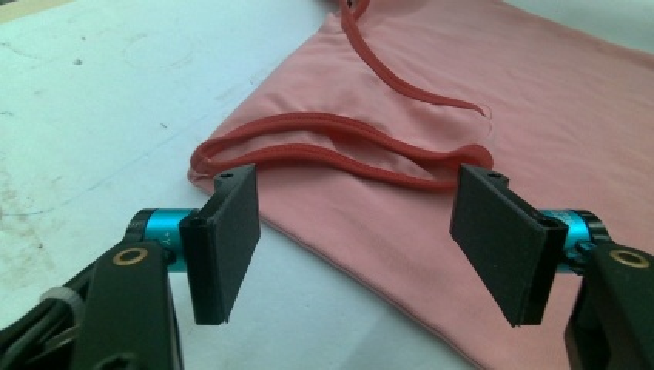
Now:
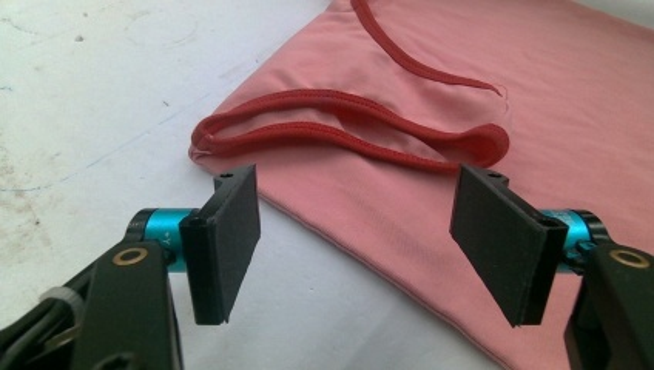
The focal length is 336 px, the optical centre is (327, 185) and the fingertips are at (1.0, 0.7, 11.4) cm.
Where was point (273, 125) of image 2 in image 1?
[269, 147]
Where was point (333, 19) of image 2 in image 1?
[324, 41]
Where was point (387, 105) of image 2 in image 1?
[378, 126]
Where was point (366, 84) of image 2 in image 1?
[357, 105]
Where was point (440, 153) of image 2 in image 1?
[428, 171]
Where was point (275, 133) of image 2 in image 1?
[270, 155]
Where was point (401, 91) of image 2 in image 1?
[391, 112]
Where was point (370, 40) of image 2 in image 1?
[360, 62]
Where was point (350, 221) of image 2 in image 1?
[344, 239]
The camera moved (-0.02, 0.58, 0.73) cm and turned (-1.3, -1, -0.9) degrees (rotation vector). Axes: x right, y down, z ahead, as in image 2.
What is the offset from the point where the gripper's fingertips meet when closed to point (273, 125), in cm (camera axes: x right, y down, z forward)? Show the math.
Match in image 1: (269, 147)
Lens distortion: small
Corrected for the turn = (269, 147) rotated by (1.3, 1, 0.9) degrees = (276, 139)
Disparity in y = 139 - 125 = 14 px
Pixels from centre = 139 - 185 = -46 px
Depth = (focal length * move down - pixels from centre * move ahead) / disparity = (336 * 0.58 - (-46) * 0.73) / 14 = (194.88 - (-33.58)) / 14 = 228.46 / 14 = 16.3 cm
Right of the camera = (x - centre x) * depth / focal length = (273 - 327) * 16.3 / 336 = -2.6 cm
Down from the camera = (y - centre y) * depth / focal length = (125 - 185) * 16.3 / 336 = -2.9 cm
From the fingertips = (right, down, depth) - fingertips = (-2.6, -2.9, 16.3) - (1.0, 0.7, 11.4) = (-3.6, -3.6, 4.9) cm
Between the fingers? no
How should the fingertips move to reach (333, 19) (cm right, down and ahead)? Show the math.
Match in image 1: (324, 41)
Lens distortion: small
Corrected for the turn = (324, 41) rotated by (1.3, 1, 0.9) degrees = (332, 32)
Disparity in y = 32 - 19 = 13 px
Pixels from centre = 32 - 185 = -153 px
Depth = (focal length * move down - pixels from centre * move ahead) / disparity = (336 * 0.58 - (-153) * 0.73) / 13 = (194.88 - (-111.69)) / 13 = 306.57 / 13 = 23.6 cm
Right of the camera = (x - centre x) * depth / focal length = (333 - 327) * 23.6 / 336 = 0.4 cm
Down from the camera = (y - centre y) * depth / focal length = (19 - 185) * 23.6 / 336 = -11.7 cm
From the fingertips = (right, down, depth) - fingertips = (0.4, -11.7, 23.6) - (1.0, 0.7, 11.4) = (-0.6, -12.4, 12.2) cm
Between the fingers? no
